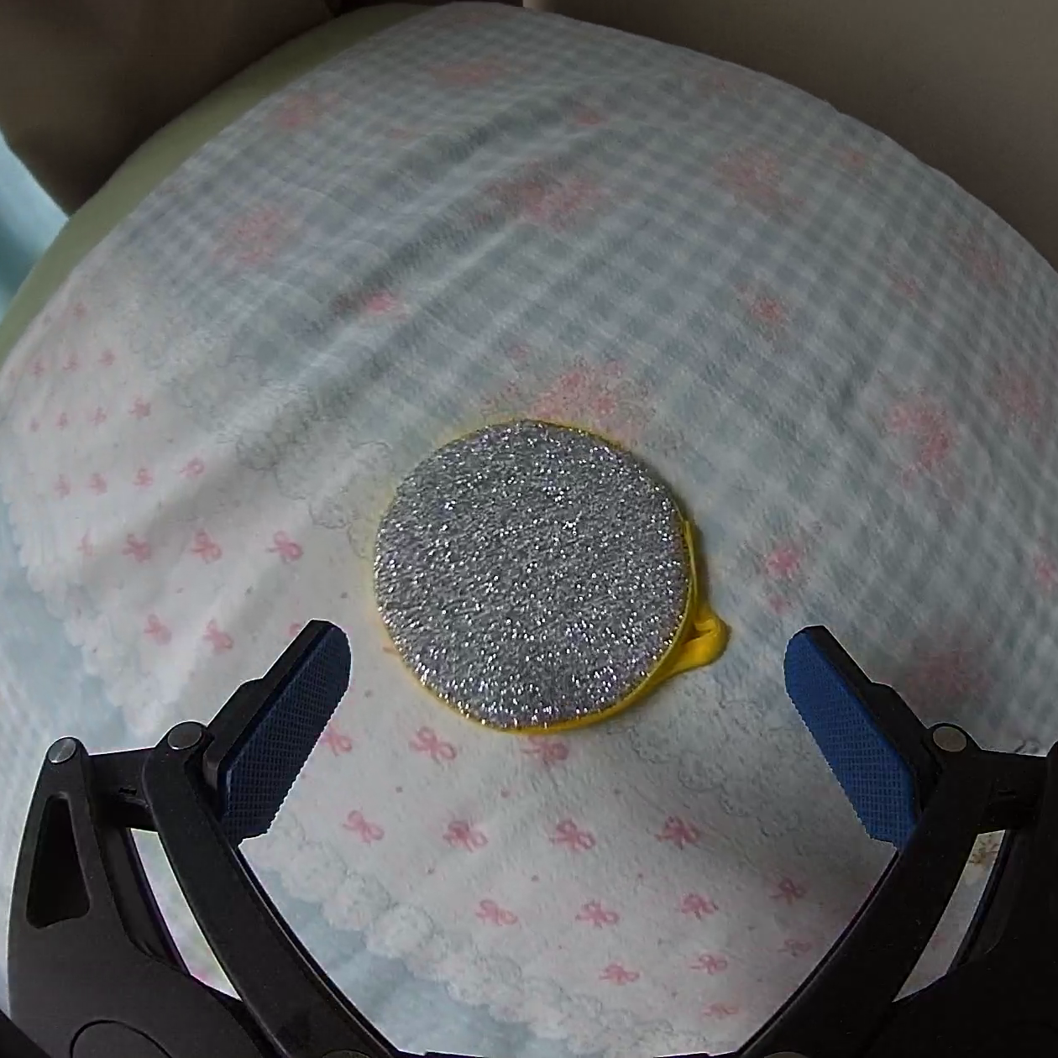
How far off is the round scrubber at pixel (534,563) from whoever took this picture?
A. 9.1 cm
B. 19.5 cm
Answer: B
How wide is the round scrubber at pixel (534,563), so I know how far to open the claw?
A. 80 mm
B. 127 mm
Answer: B
